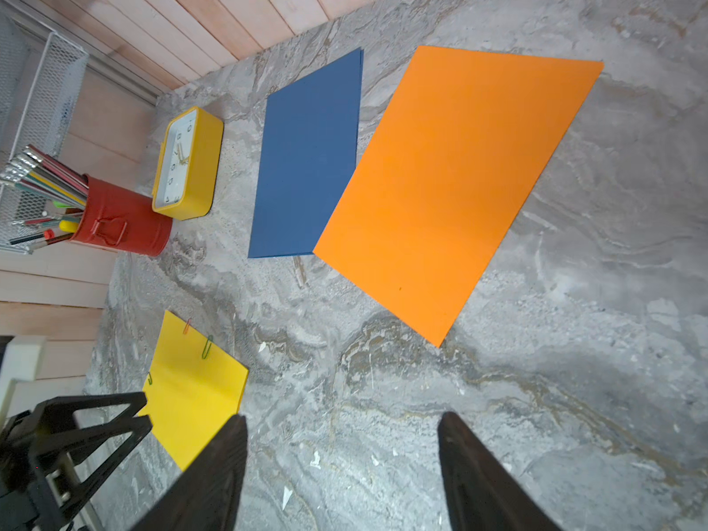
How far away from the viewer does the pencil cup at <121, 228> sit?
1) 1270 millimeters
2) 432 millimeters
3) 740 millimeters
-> 2
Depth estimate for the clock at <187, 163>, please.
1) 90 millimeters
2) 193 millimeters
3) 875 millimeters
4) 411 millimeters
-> 4
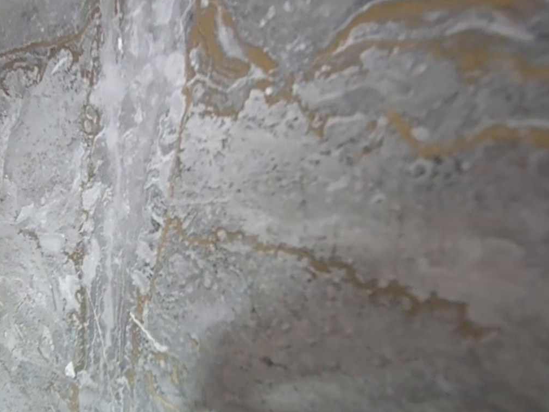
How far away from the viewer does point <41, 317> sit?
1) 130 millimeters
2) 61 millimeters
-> 1
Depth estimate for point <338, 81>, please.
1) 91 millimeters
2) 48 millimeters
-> 1
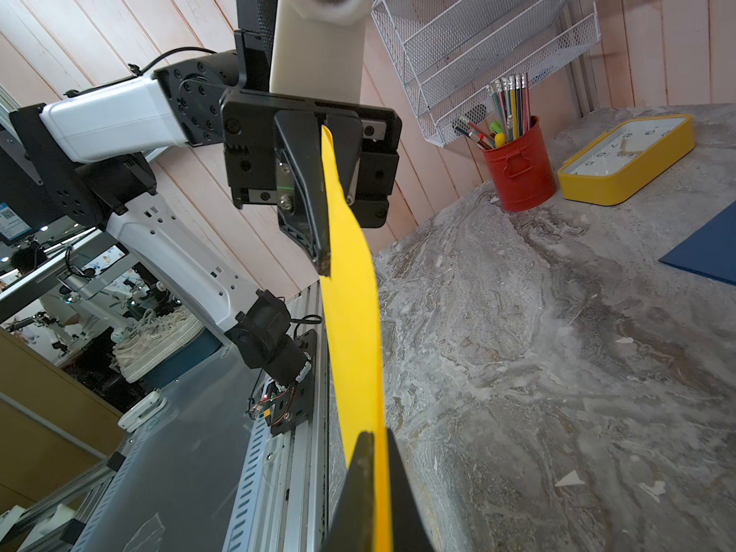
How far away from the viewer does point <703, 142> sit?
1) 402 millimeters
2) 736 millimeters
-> 1
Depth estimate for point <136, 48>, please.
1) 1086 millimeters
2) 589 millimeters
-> 2
